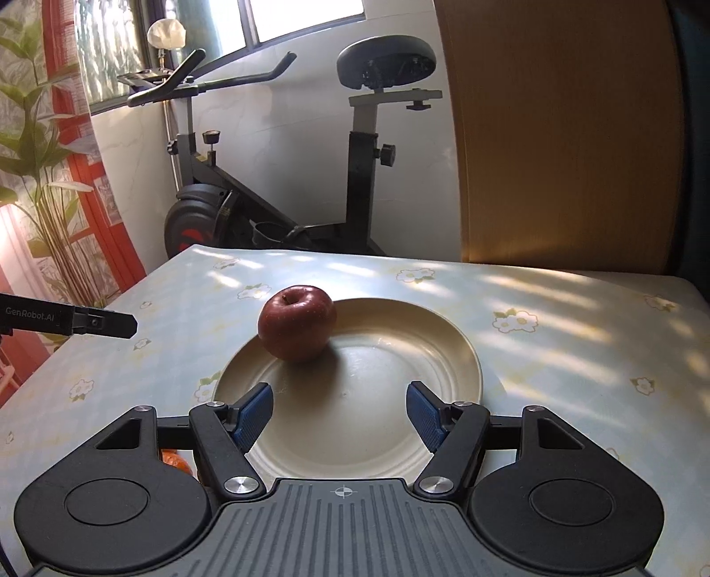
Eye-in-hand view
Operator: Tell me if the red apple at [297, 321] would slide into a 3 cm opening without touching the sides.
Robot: no
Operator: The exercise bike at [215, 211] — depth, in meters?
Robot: Roughly 0.953 m from the viewpoint.
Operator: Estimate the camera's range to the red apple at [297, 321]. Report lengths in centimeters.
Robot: Close to 25.1 cm.
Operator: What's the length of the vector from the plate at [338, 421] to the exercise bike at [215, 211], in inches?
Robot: They're about 35.8 in apart.
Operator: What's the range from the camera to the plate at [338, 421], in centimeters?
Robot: It's roughly 22.7 cm from the lens.
